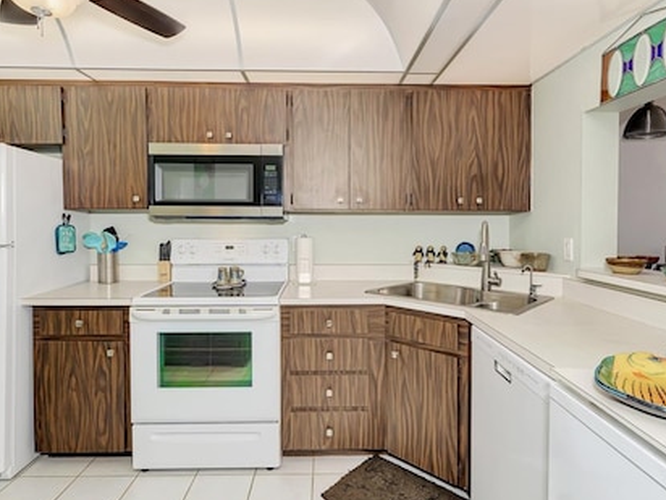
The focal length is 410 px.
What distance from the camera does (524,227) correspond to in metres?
2.84

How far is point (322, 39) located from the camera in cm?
227

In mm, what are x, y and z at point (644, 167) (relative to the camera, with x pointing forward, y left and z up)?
(3157, -2381, 648)

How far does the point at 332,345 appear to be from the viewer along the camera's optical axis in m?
2.36

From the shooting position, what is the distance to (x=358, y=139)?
8.73 ft

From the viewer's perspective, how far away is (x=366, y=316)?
236 cm

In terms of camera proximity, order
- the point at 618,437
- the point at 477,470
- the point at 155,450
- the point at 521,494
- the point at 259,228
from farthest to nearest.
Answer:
the point at 259,228
the point at 155,450
the point at 477,470
the point at 521,494
the point at 618,437

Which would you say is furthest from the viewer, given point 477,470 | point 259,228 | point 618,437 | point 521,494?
point 259,228

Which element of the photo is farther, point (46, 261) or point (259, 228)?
point (259, 228)

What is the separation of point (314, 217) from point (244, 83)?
40.9 inches

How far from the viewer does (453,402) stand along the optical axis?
6.88ft

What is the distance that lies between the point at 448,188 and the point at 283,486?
1977 mm

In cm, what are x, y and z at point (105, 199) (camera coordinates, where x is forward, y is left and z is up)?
(260, 149, 34)

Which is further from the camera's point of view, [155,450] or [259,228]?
[259,228]

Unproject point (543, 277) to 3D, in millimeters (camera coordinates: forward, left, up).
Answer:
(2418, -1215, -146)

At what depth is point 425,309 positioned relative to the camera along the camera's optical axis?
2.17 m

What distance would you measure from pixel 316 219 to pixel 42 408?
1985 mm

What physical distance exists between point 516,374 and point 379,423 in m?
1.11

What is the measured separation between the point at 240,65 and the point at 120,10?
2.82 feet

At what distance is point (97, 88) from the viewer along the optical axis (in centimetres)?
252

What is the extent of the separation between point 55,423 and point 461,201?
9.06ft

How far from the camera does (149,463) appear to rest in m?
2.26

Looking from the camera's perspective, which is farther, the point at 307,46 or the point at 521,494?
the point at 307,46
